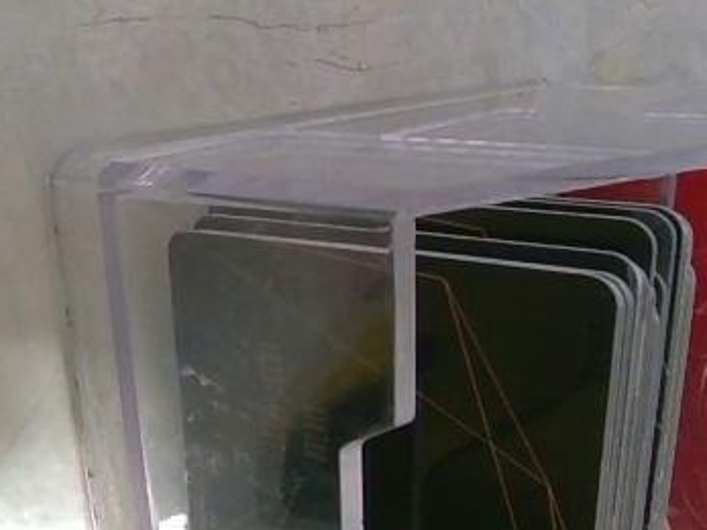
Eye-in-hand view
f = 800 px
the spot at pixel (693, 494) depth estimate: 113 millimetres
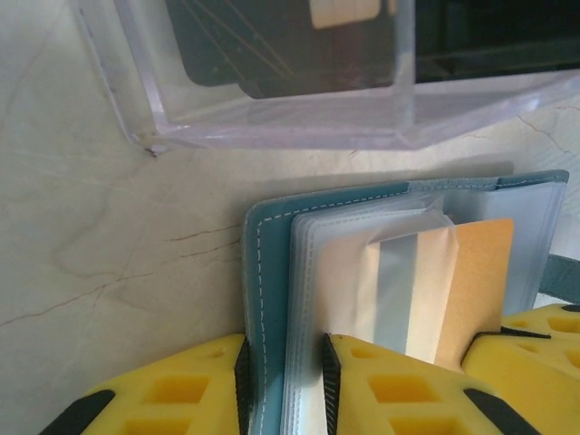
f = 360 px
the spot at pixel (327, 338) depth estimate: 86 millimetres
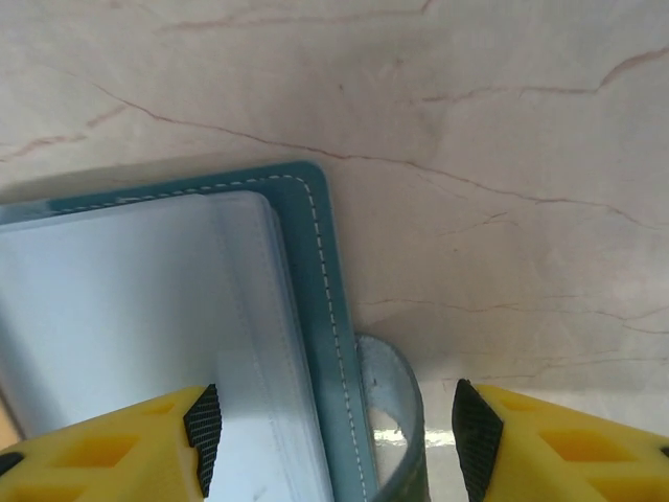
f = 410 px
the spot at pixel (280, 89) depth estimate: 78 millimetres
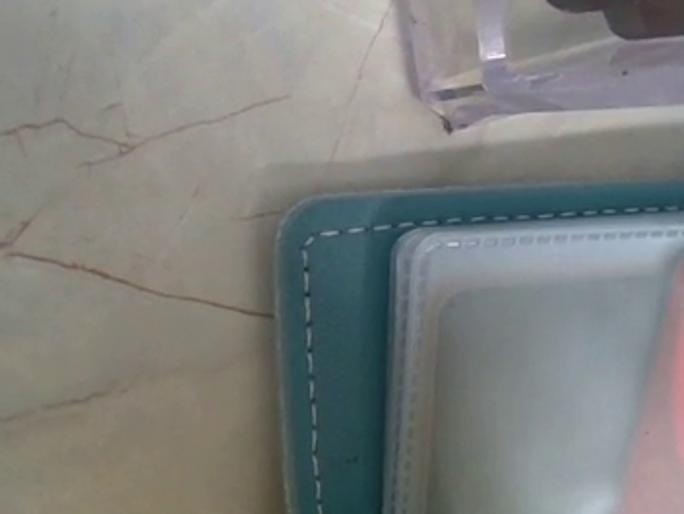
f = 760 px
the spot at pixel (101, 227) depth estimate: 74 millimetres
